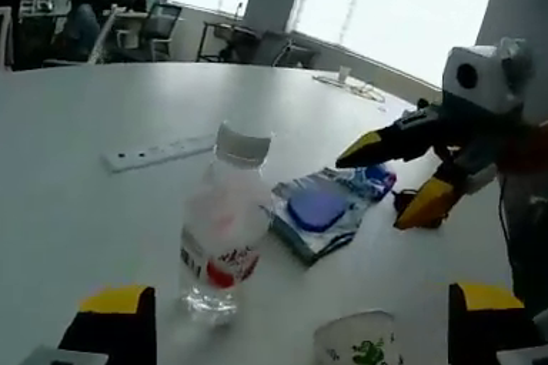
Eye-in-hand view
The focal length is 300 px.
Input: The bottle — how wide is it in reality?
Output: 2.2 inches
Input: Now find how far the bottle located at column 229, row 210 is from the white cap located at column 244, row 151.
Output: 1.5 inches
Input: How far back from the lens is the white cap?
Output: 6.8 inches
